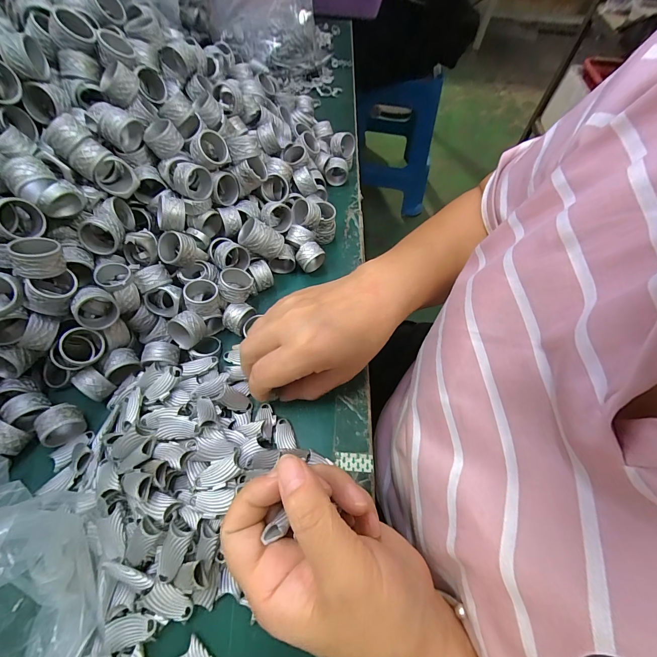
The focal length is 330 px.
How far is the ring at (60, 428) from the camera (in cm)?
23.9
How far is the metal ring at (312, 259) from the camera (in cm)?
32.6
